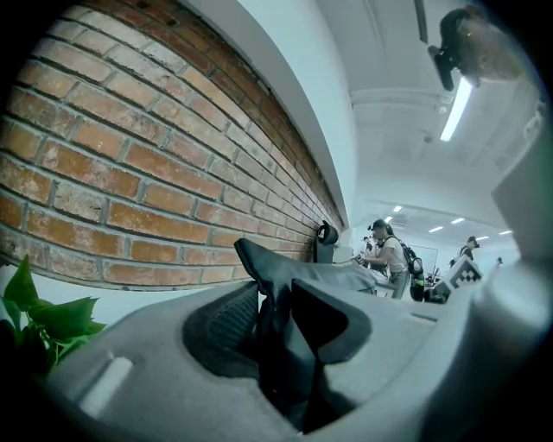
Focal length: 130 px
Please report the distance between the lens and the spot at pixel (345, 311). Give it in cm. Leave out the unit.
6.1
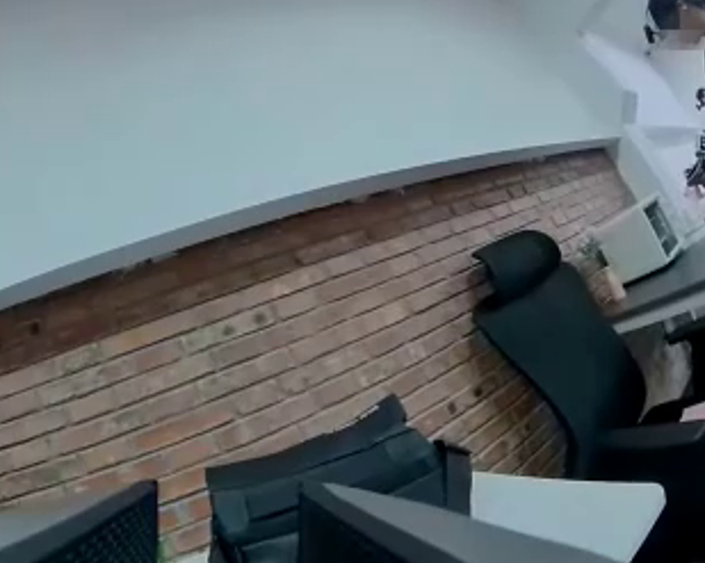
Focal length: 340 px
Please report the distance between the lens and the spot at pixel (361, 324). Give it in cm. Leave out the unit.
91.0
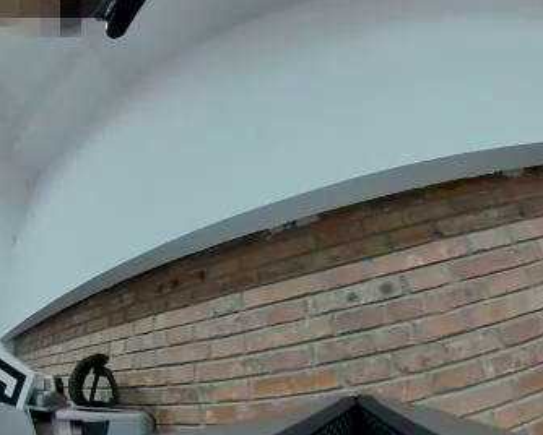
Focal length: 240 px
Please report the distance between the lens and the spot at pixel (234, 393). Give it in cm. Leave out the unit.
54.6
